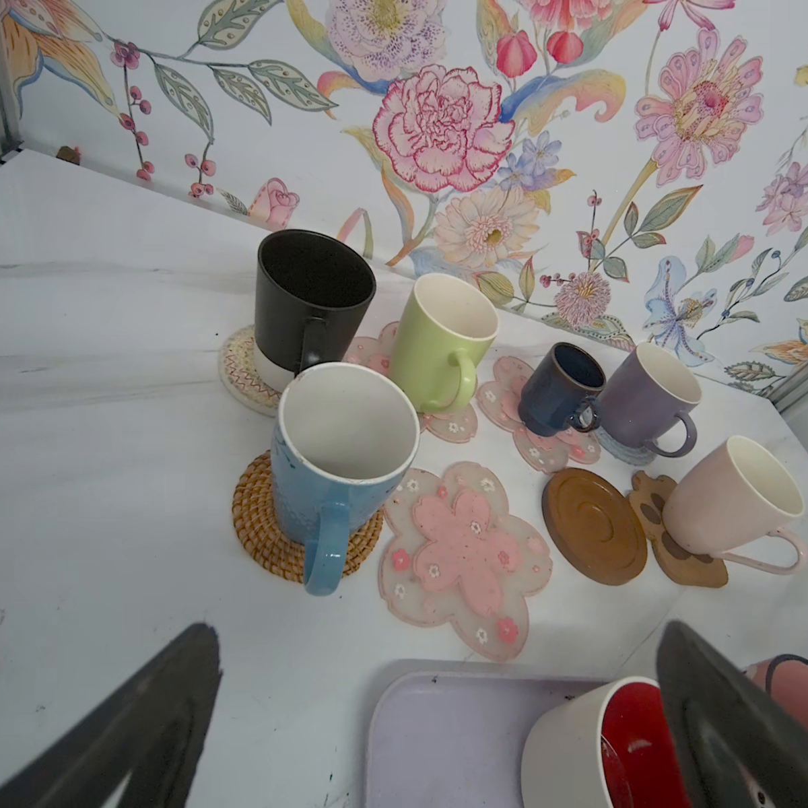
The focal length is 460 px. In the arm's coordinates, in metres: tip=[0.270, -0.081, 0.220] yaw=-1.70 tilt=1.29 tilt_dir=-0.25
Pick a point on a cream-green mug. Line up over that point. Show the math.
Cream-green mug: pixel (447, 368)
Where the gripper would land: (275, 800)
Offset right in the picture: about 0.069 m
Offset up in the picture: about 0.256 m
Picture right, in the arm's axes = (cos(yaw), sin(yaw)) = (cos(-1.70), sin(-1.70)) = (-0.129, -0.992)
Picture up, in the arm's axes = (-sin(yaw), cos(yaw)) = (0.992, -0.129)
Move = offset right * picture right + offset up * picture up = 0.069 * (-0.129, -0.992) + 0.256 * (0.992, -0.129) = (0.245, -0.101) m
New position = tip + move = (0.270, -0.081) + (0.245, -0.101) = (0.515, -0.182) m
Distance to move = sqrt(0.245^2 + (-0.101)^2) = 0.265 m
Lined up to begin with (within 0.02 m)? 0.265 >= 0.02, so no
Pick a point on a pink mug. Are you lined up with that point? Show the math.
Pink mug: pixel (734, 500)
Where the gripper would land: (275, 800)
Offset right in the picture: about 0.340 m
Offset up in the picture: about 0.192 m
Picture right, in the arm's axes = (cos(yaw), sin(yaw)) = (cos(-1.70), sin(-1.70)) = (-0.129, -0.992)
Picture up, in the arm's axes = (-sin(yaw), cos(yaw)) = (0.992, -0.129)
Move = offset right * picture right + offset up * picture up = 0.340 * (-0.129, -0.992) + 0.192 * (0.992, -0.129) = (0.147, -0.362) m
New position = tip + move = (0.270, -0.081) + (0.147, -0.362) = (0.417, -0.443) m
Distance to move = sqrt(0.147^2 + (-0.362)^2) = 0.391 m
Lined up (within 0.02 m)? 0.391 >= 0.02, so no
